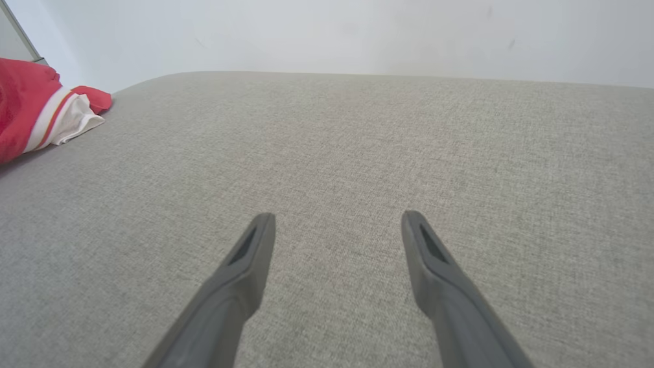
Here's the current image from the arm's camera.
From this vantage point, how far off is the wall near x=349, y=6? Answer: Its depth is about 19.8 inches.
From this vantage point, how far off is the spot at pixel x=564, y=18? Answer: Its depth is about 14.7 inches.
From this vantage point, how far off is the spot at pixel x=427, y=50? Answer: Its depth is about 18.8 inches.
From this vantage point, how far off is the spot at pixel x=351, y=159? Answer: Its depth is about 8.0 inches.
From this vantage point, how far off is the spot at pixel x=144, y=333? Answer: Its depth is about 5.4 inches.
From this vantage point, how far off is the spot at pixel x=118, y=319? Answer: Its depth is about 5.7 inches.
